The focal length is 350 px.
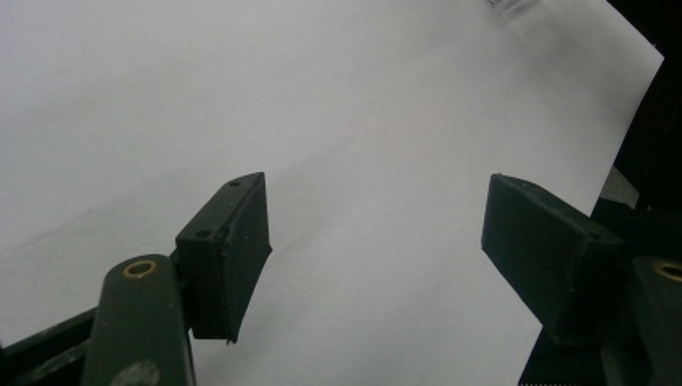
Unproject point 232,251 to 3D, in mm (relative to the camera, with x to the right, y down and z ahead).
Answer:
(-23, 12, 73)

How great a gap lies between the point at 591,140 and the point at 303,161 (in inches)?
10.29

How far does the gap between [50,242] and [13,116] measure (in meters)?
0.06

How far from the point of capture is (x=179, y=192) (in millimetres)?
149

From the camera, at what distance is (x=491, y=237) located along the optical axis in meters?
0.11

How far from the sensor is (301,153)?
0.592 ft

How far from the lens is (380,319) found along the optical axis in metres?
0.16

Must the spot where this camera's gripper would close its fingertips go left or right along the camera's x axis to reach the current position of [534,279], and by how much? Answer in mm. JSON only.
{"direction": "right", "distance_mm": 37}

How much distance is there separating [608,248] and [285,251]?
0.12 meters

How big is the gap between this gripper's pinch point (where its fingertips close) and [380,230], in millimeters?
71

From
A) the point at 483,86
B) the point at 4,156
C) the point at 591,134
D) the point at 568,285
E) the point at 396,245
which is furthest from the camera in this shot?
the point at 591,134

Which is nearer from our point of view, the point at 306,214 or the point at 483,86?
the point at 306,214

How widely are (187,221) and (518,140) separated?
0.754 feet

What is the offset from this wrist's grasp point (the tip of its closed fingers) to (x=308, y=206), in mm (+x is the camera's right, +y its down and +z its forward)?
(-26, 5, 58)

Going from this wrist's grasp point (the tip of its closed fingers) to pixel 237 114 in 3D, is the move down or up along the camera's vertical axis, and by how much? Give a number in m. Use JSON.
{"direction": "up", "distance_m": 0.041}

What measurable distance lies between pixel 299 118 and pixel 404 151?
0.07 m

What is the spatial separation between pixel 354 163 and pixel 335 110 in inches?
1.36

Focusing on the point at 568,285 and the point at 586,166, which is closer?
the point at 568,285

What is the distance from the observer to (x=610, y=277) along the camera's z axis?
7.0 centimetres

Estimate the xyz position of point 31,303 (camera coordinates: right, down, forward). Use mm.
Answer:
(-104, 37, 116)

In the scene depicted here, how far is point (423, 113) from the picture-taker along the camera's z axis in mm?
229

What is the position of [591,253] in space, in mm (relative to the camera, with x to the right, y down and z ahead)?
(50, 12, 69)

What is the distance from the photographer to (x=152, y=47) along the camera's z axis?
0.566 ft

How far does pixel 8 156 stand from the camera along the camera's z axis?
0.13m

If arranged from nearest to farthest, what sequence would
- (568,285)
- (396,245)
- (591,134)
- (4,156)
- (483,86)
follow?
(568,285)
(4,156)
(396,245)
(483,86)
(591,134)

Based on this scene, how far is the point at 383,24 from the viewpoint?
25.0 cm

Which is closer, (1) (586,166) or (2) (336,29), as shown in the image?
(2) (336,29)
